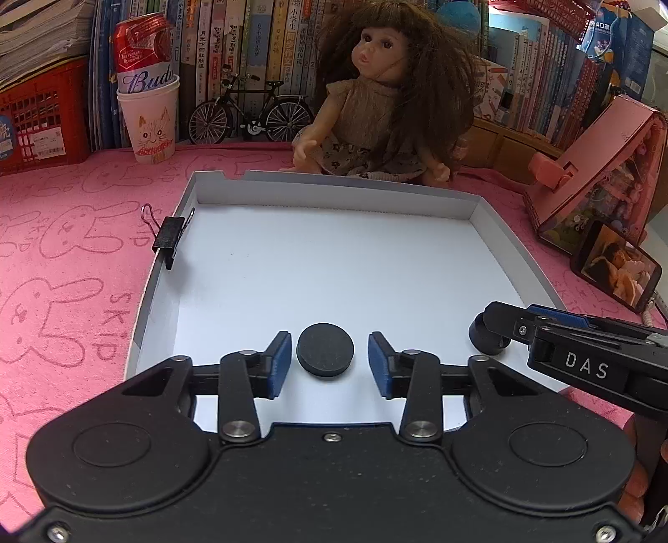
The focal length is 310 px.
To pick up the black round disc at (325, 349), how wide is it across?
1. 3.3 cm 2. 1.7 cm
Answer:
1
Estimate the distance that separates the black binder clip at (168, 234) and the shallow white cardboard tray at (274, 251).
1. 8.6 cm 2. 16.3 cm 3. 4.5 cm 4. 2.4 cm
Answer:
1
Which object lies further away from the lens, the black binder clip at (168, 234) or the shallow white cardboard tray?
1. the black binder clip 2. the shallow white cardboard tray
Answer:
2
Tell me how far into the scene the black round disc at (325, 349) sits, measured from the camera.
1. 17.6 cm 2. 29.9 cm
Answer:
1
